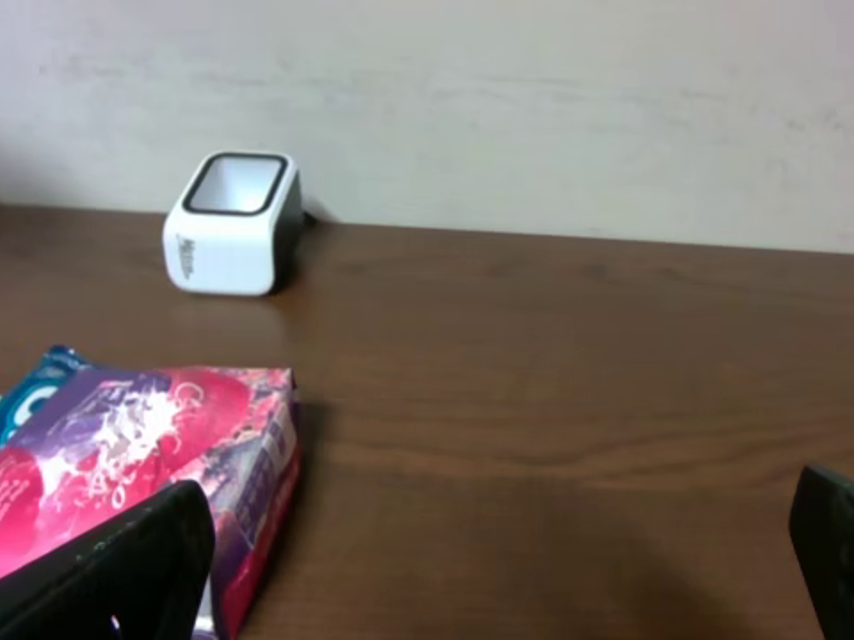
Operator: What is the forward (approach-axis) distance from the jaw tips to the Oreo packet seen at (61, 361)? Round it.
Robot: 22 cm
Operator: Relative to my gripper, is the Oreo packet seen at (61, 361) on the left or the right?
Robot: Left
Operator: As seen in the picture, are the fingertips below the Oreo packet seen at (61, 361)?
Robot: Yes
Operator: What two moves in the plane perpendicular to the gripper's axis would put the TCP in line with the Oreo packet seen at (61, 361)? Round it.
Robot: 25 cm to the left, 9 cm down
